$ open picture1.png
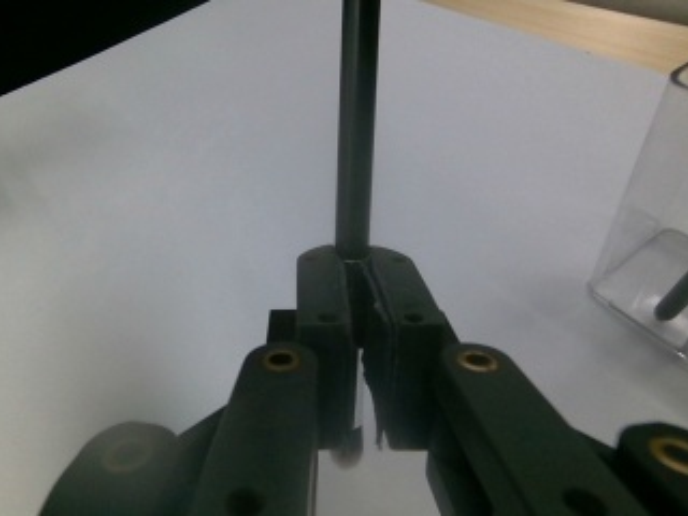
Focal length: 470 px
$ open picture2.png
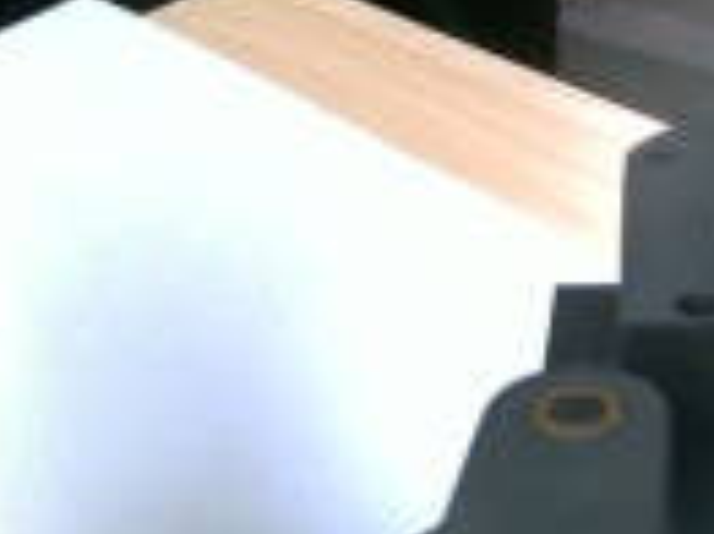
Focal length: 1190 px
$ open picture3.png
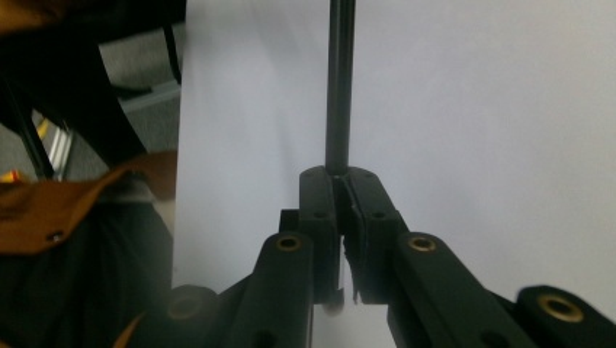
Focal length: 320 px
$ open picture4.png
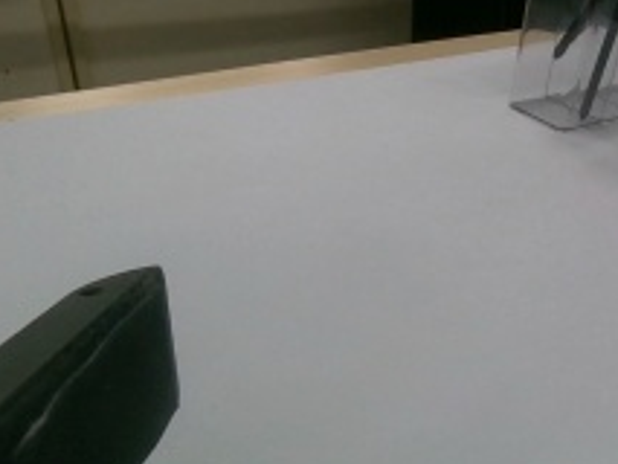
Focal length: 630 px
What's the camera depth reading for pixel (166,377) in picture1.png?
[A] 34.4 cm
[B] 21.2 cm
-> B
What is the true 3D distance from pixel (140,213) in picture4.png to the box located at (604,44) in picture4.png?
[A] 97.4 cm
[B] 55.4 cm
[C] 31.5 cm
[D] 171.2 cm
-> C
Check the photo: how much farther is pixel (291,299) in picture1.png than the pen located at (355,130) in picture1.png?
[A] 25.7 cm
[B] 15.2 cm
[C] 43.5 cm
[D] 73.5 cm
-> B
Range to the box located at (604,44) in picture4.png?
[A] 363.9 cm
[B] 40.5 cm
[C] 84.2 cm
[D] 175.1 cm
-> B
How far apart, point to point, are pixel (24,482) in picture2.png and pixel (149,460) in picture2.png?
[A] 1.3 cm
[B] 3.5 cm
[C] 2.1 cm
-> B
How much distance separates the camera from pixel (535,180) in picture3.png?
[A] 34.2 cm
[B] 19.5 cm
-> B
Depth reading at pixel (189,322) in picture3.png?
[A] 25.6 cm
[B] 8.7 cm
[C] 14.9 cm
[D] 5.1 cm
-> D
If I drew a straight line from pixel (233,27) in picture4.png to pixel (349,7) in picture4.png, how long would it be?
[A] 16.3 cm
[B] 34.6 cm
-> B
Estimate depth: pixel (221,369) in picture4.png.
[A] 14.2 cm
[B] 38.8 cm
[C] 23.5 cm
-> C
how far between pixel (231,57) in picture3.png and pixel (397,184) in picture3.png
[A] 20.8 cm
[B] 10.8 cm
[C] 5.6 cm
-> A
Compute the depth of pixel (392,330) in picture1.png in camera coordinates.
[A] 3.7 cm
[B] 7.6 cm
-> B
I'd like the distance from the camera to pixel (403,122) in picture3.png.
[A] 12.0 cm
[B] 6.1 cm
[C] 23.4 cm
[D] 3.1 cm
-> C
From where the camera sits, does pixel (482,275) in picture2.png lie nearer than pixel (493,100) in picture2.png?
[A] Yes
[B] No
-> A
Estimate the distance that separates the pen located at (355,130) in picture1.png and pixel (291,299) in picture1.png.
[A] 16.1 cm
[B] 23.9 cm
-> A
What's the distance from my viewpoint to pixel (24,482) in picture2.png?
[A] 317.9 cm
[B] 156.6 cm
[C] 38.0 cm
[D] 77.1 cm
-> C
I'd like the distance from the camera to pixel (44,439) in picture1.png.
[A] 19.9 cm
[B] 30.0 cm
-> A
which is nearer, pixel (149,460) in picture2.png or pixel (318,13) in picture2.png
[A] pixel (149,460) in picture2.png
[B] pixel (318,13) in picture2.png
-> A
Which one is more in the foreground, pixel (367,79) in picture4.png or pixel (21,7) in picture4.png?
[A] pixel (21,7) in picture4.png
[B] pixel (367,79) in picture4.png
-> B
